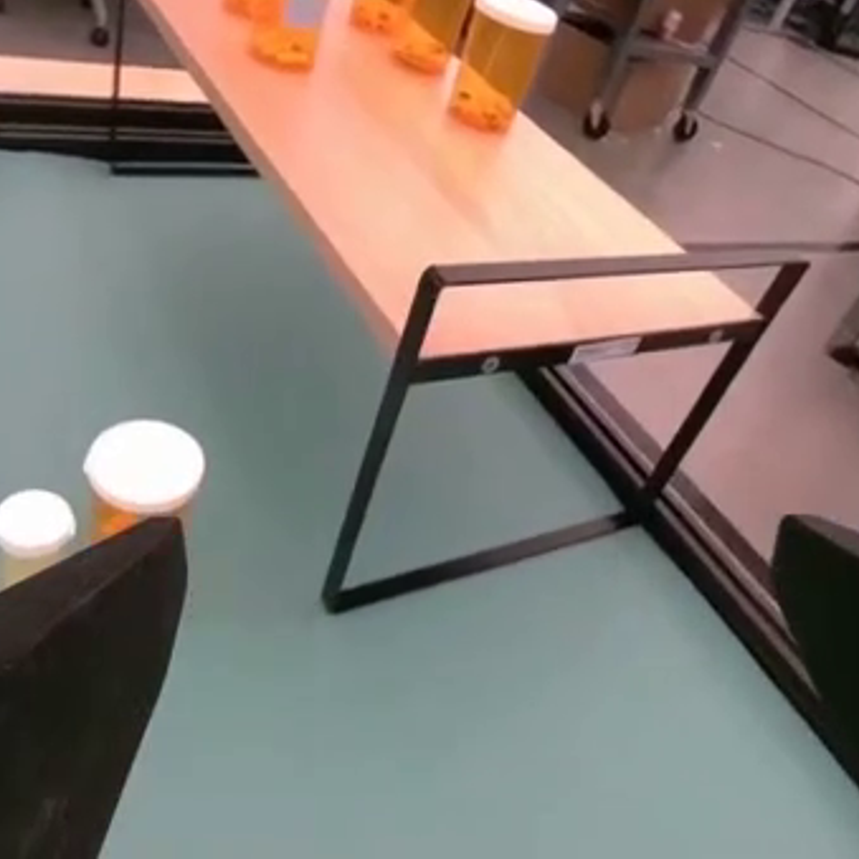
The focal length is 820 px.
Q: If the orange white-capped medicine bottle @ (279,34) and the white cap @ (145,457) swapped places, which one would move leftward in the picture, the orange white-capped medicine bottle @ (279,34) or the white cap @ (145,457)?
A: the orange white-capped medicine bottle
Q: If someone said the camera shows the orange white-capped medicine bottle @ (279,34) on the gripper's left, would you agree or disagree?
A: agree
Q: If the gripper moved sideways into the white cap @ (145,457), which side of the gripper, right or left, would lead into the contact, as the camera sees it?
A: left
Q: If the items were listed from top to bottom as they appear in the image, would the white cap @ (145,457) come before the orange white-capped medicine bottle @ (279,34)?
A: no
